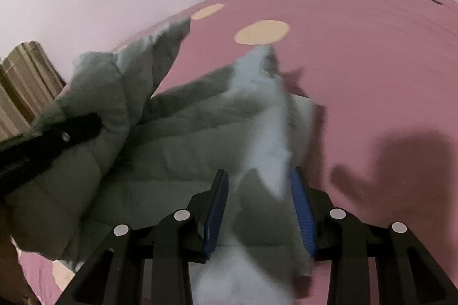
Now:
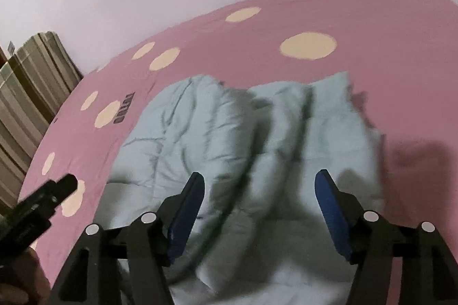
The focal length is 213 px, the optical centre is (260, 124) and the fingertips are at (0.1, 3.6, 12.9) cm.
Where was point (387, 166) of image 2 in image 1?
[325, 138]
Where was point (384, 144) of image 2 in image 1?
[322, 116]
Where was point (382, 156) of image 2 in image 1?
[318, 128]
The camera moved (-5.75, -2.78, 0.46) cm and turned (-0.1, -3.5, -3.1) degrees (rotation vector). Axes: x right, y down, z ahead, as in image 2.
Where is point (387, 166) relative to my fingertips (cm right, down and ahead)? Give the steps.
Same point in image 1: (325, 138)
Lens distortion: too large to triangulate
Depth by eye ≈ 19.9 cm
Right of the camera ≈ 13.7 cm
Down from the camera ≈ 4.6 cm
Offset = (right, down, depth) - fingertips = (13.7, 4.6, 19.9) - (0.1, 3.6, 12.9) = (13.6, 1.0, 7.0) cm
Between the fingers? no
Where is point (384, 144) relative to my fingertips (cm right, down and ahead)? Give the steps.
Same point in image 1: (322, 116)
Lens distortion: too large to triangulate
Depth by eye ≈ 21.6 cm
Right of the camera ≈ 14.2 cm
Down from the camera ≈ 2.3 cm
Offset = (right, down, depth) - fingertips = (14.2, 2.3, 21.6) - (0.1, 3.6, 12.9) = (14.1, -1.3, 8.7) cm
Between the fingers? no
